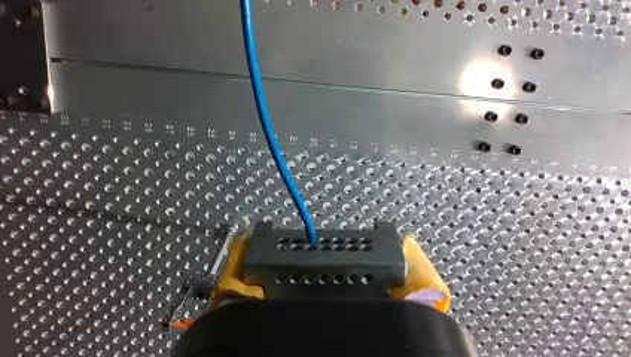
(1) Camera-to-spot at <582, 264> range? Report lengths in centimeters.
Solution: 48.4
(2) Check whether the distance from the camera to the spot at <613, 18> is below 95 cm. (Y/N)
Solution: Y
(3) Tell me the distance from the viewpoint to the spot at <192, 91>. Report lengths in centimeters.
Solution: 42.3
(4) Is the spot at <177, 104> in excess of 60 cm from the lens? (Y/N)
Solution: N
